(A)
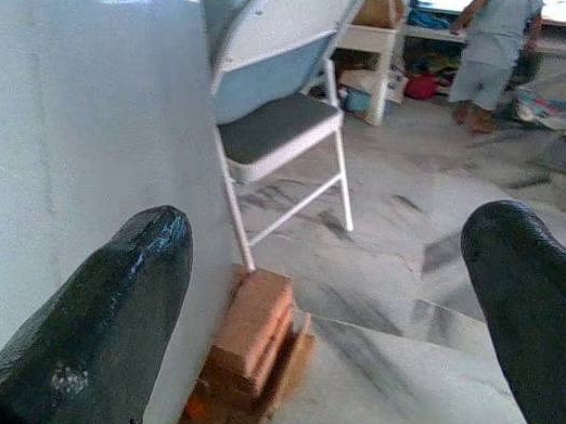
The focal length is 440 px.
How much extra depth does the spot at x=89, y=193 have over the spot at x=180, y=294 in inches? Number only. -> 11.2
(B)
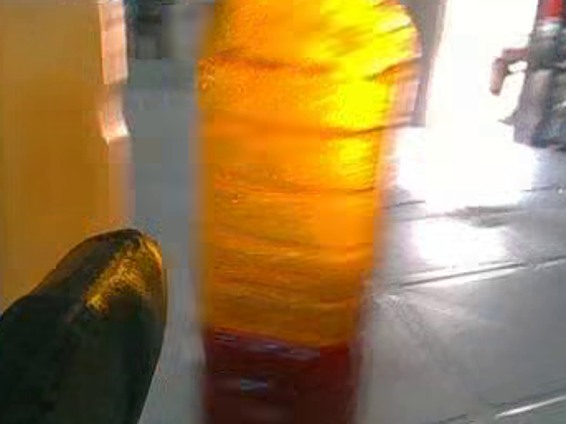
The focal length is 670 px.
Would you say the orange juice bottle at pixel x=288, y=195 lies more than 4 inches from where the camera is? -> Yes
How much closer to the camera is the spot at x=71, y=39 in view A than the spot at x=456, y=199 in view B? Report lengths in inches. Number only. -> 6.4
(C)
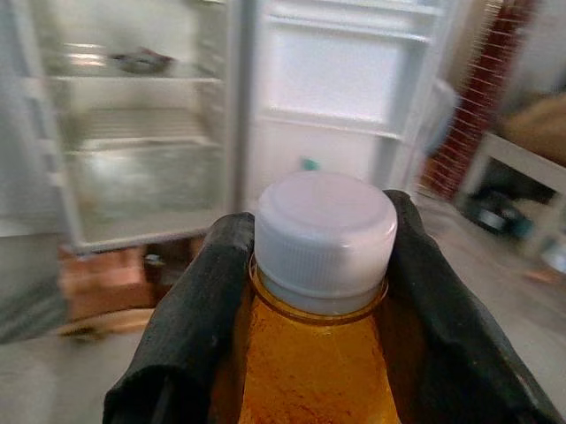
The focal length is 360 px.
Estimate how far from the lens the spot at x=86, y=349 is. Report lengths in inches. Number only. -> 36.1
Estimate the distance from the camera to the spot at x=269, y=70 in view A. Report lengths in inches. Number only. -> 35.7
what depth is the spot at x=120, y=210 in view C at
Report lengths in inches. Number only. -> 39.2
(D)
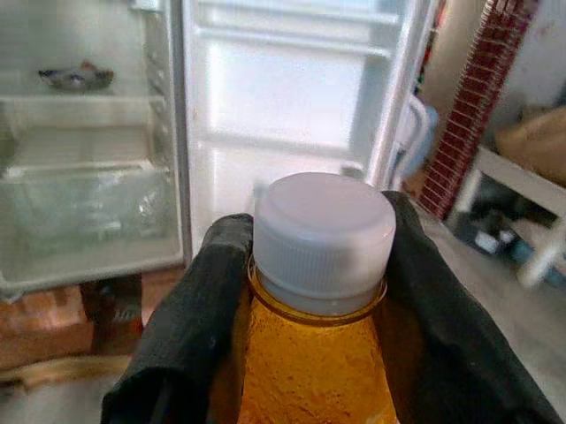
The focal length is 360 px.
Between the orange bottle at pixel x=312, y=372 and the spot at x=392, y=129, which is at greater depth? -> spot at x=392, y=129
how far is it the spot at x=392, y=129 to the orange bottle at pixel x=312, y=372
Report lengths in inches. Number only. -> 23.0
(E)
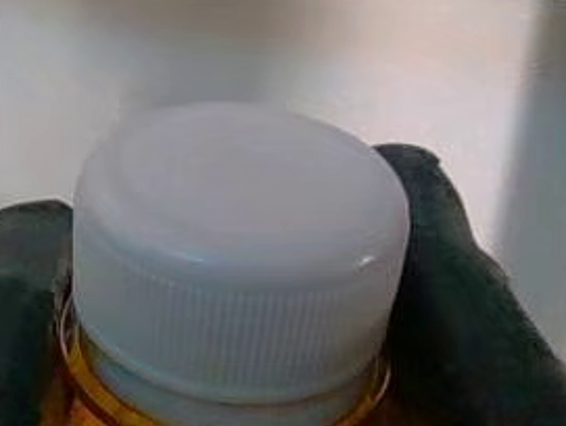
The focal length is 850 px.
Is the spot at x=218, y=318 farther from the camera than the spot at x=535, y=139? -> No
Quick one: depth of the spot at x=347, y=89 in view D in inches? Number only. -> 25.4
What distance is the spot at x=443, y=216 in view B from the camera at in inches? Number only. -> 18.2
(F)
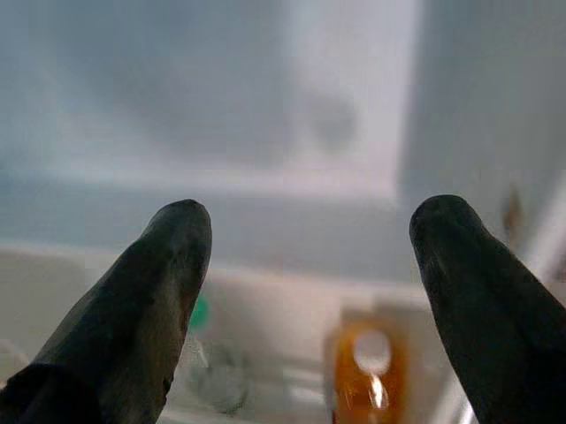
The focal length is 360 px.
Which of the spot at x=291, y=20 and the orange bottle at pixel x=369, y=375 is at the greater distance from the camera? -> orange bottle at pixel x=369, y=375
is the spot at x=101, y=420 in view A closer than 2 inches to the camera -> No
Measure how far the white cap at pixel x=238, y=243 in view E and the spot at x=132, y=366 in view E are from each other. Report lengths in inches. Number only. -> 0.5
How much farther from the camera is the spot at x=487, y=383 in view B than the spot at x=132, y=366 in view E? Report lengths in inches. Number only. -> 8.4
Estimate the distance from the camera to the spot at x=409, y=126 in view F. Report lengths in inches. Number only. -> 6.9
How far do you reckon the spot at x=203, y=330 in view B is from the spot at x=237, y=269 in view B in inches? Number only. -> 1.0
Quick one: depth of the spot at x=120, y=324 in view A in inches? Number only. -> 2.6
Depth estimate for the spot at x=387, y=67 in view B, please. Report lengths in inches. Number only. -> 6.9
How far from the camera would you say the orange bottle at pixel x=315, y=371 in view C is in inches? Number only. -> 3.1
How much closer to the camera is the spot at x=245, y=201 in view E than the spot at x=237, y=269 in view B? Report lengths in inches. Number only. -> 5.1
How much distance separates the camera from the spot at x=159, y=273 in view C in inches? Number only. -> 43.4
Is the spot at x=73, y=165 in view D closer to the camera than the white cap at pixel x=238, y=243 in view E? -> No
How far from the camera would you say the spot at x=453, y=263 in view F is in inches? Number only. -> 3.0
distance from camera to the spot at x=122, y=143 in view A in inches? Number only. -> 16.5
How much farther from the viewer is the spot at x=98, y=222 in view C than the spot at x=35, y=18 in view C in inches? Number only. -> 13.0
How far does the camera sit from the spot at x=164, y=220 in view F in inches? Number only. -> 3.3
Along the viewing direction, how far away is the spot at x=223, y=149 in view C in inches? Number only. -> 35.4
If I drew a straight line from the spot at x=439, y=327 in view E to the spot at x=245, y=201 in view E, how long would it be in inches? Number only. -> 0.7
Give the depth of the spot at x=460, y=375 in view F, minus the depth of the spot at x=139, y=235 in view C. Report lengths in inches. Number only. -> -34.8
